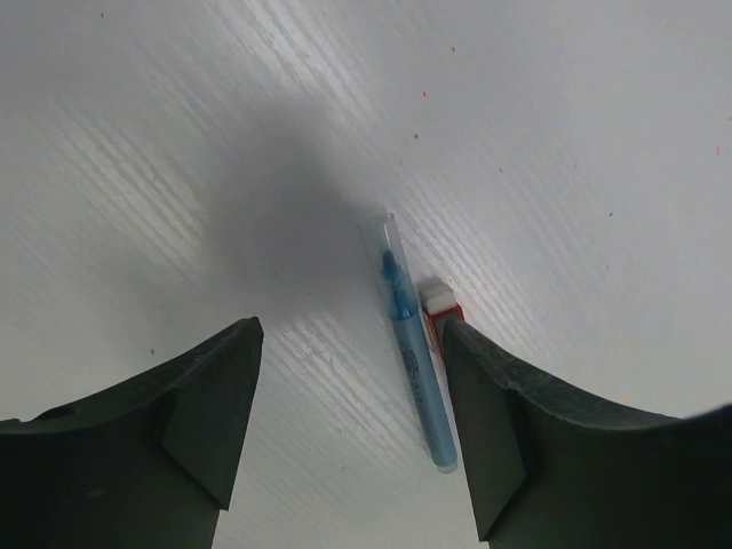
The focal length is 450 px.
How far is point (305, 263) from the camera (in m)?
0.163
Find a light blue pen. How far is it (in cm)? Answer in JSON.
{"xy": [380, 231], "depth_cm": 16.4}
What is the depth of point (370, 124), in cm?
15.1
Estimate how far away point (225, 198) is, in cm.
15.1
